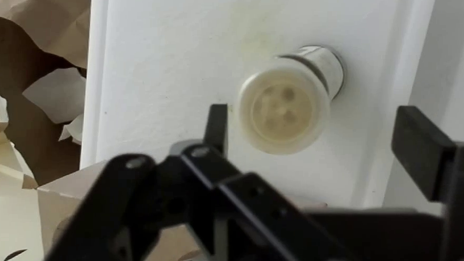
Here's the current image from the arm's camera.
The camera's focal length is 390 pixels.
<question>How broad is the cap at (283, 112)? I need it in cm. Leave out the unit.</question>
<answer>4.3</answer>
<question>I want to know how far the box at (62, 198) is from the camera. I need it in cm. Leave out the unit.</question>
<answer>29.6</answer>
<question>How far is it from the cap at (283, 112) over to the box at (62, 198)? I need it in cm. Leave out the unit.</question>
<answer>21.0</answer>
<question>How far does the cap at (283, 112) lie from the point of view of this shot? I need it in cm. Leave out the unit.</question>
<answer>17.7</answer>
